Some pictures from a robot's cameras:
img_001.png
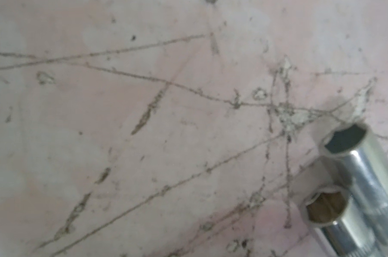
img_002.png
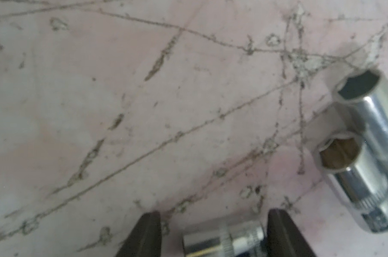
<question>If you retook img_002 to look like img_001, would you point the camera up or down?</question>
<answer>Up.</answer>
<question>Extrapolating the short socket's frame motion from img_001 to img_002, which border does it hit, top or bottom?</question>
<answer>Top.</answer>
